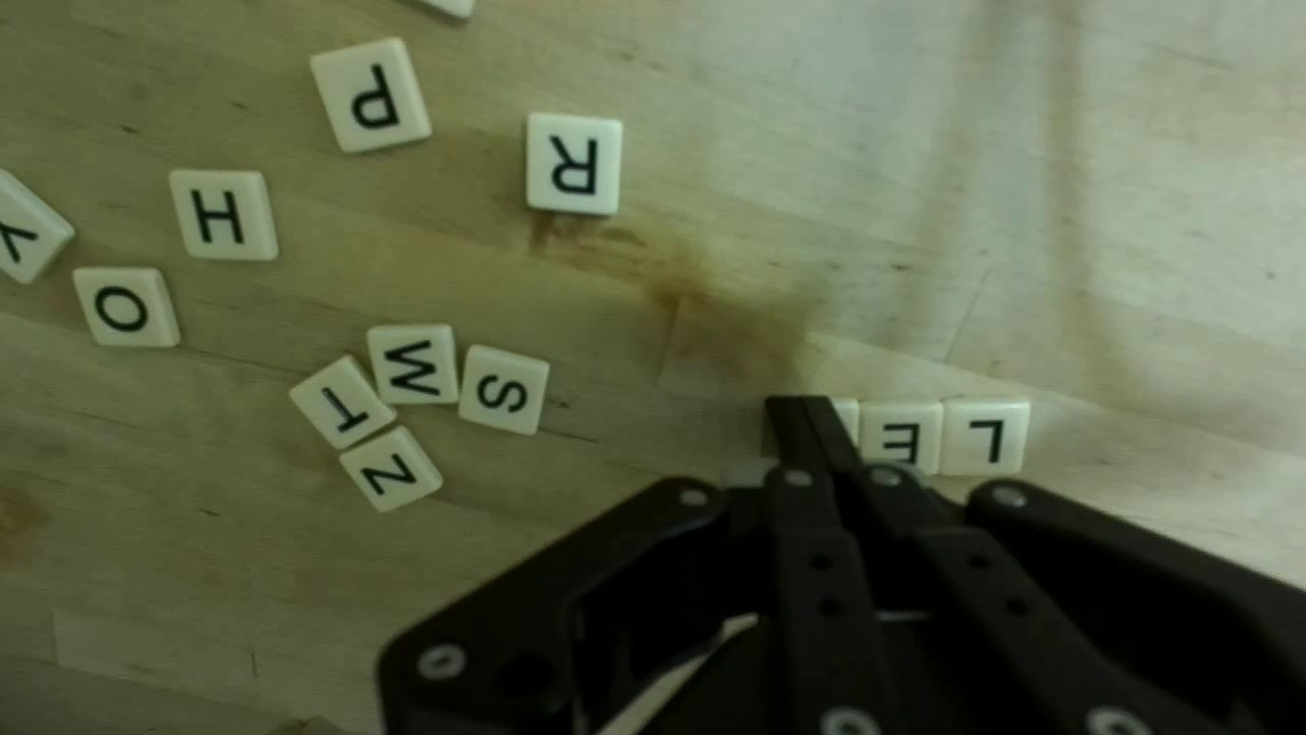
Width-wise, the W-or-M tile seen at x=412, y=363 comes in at 2.0cm.
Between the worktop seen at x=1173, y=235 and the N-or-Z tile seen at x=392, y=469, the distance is 18.1cm.
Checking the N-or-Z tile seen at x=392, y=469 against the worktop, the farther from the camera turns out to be the N-or-Z tile.
